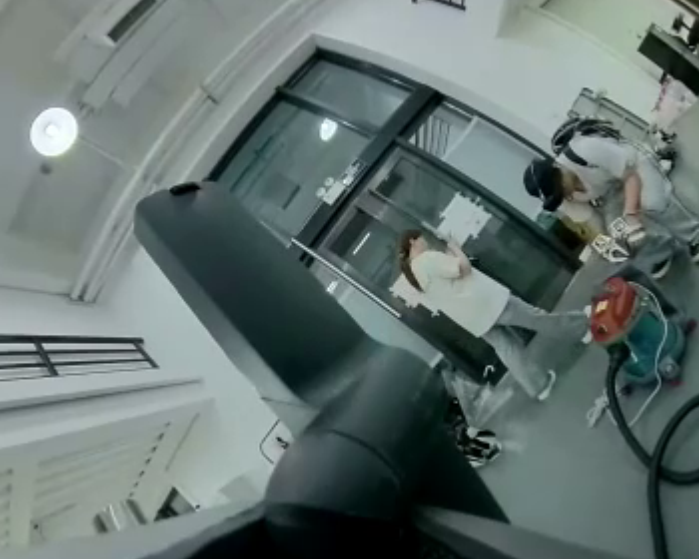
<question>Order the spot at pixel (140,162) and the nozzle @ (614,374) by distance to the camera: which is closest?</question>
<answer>the nozzle @ (614,374)</answer>
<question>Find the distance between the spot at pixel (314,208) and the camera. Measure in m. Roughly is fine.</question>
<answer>about 3.8 m</answer>
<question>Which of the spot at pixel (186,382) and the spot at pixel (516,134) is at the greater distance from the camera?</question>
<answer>the spot at pixel (516,134)</answer>
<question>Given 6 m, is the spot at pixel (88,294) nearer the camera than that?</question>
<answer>yes</answer>
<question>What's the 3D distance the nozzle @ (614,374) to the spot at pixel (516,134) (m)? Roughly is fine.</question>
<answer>about 3.4 m</answer>
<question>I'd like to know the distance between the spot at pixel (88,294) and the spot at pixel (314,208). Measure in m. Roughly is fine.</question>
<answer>about 3.4 m</answer>
